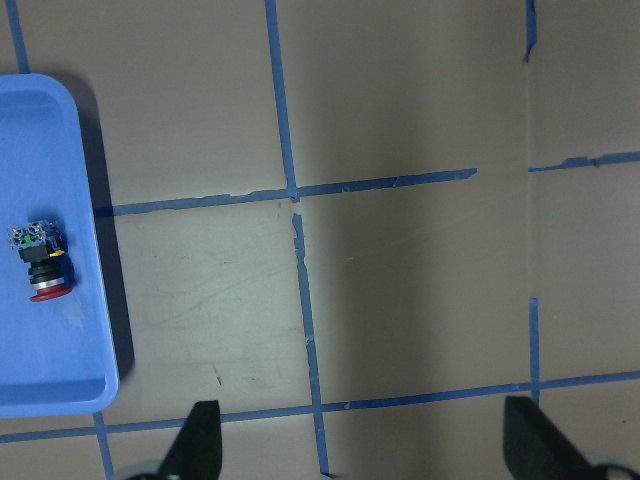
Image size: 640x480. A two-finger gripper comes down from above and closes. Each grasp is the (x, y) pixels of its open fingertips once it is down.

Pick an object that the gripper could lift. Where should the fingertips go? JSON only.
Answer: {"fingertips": [[25, 263], [80, 250]]}

